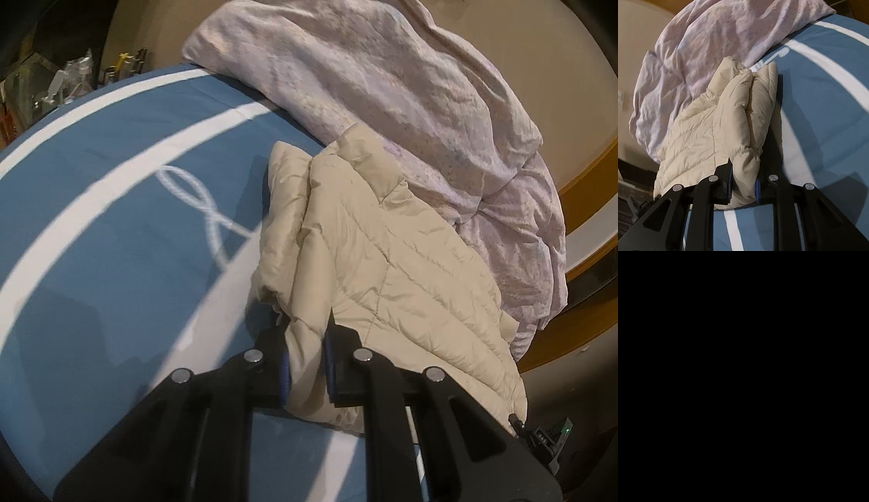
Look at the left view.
**Question:** is the camera less than 7 cm away from the spot at <133, 313>
Reply YES or NO.
**Answer:** NO

**Question:** Please tell me whether the spot at <345, 223> or the heaped lilac duvet at pixel <387, 96> is farther from the camera.
**Answer:** The heaped lilac duvet at pixel <387, 96>, by depth.

**Question:** Estimate the camera's range to the bed at pixel <115, 216>. Answer in centimeters.
**Answer:** About 12.9 cm from the camera.

**Question:** From the spot at <345, 223>, how far is the spot at <295, 240>, in centimeters?
**Answer:** 4.2 cm or so.

